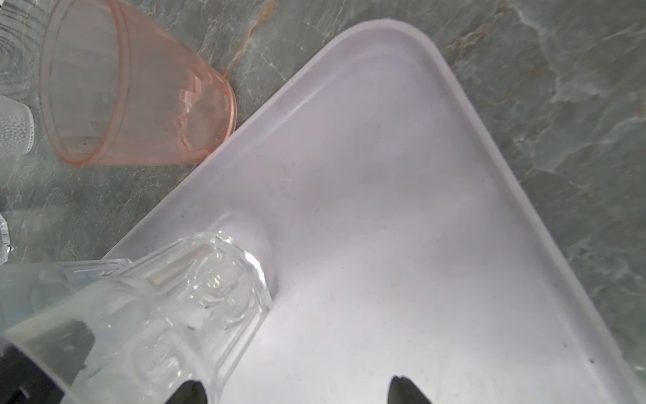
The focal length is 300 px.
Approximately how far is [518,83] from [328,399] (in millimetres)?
163

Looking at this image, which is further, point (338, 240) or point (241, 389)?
point (241, 389)

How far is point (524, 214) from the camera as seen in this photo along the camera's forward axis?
118 millimetres

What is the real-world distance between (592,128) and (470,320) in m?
0.079

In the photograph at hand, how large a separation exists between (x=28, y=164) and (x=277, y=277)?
35.5 cm

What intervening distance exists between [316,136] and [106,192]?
20.9 centimetres

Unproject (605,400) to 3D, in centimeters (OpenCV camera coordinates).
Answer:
(9.9, 6.6, 11.3)

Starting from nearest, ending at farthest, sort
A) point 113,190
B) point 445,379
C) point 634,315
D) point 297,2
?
point 634,315 → point 445,379 → point 297,2 → point 113,190

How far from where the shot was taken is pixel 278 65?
0.574 ft

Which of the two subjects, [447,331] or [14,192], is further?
[14,192]

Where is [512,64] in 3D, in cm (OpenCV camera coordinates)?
(7.2, -4.9, 12.8)

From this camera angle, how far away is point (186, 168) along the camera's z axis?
20.9 cm

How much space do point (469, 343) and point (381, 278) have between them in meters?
0.043

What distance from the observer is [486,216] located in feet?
0.422

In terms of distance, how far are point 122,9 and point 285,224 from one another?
0.114 metres

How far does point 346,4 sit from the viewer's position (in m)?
0.158

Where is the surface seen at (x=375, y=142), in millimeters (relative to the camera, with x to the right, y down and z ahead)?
(24, -26, 148)

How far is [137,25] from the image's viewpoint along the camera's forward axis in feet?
0.402

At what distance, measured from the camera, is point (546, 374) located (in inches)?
4.72

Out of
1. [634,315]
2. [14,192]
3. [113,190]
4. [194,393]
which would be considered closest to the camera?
[194,393]

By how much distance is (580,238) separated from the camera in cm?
11.9

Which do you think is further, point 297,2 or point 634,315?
point 297,2

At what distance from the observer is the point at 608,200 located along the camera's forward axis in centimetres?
11.6
